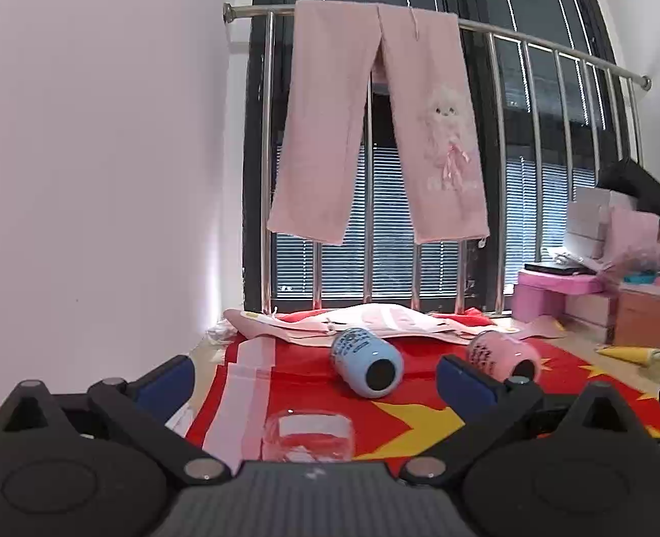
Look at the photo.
- Depth of the spot at pixel (537,159) from the viewer (centimetres)? Digits only.
= 95.9
- Where along the depth axis is the spot at pixel (560,341), counting from the camera (centimetres)? Digits only.
= 72.0
- farther from camera: the spot at pixel (436,264) than the spot at pixel (173,328)? Yes or no?
= Yes.
- Estimate the distance from the camera to the spot at pixel (394,390). In centimetres, please. Digits only.
= 52.3
- Find the distance between the spot at pixel (132,160) and the camera. In centimetres, please. Digits only.
= 44.5
